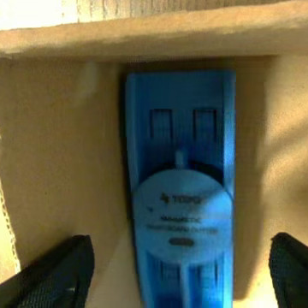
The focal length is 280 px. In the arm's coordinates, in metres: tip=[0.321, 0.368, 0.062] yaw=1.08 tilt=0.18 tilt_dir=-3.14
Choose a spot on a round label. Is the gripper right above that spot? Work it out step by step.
Round label: pixel (180, 197)
Spot straight below the gripper: (187, 198)
Gap right in the image ≈ -0.004 m
Gap up in the image ≈ 0.000 m
Image right, in the arm's axes = (cos(yaw), sin(yaw)) = (cos(1.08), sin(1.08)) = (0.471, 0.882)
Image up, in the arm's axes = (-sin(yaw), cos(yaw)) = (-0.882, 0.471)
Move = gap right × image right + gap up × image up = -0.004 × (0.471, 0.882) + 0.000 × (-0.882, 0.471) = (-0.002, -0.004) m
New position = tip + move = (0.321, 0.368) + (-0.002, -0.004) = (0.319, 0.364) m
Length of the move = √((-0.002)² + (-0.004)²) = 0.004 m
Lined up (within 0.02 m)? 0.004 < 0.02, so yes
